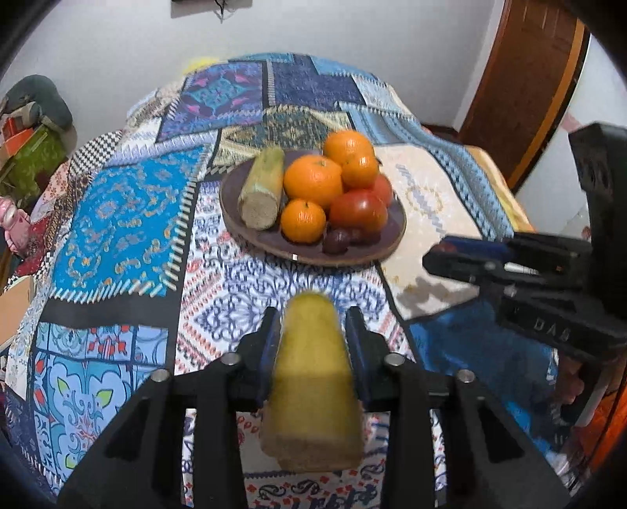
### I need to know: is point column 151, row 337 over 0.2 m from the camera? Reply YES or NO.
NO

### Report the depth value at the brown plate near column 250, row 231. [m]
0.194 m

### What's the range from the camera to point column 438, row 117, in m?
1.721 m

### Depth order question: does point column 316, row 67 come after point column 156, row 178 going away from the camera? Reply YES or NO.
YES

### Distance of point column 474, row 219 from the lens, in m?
0.268 m

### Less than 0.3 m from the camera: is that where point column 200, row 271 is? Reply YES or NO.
YES

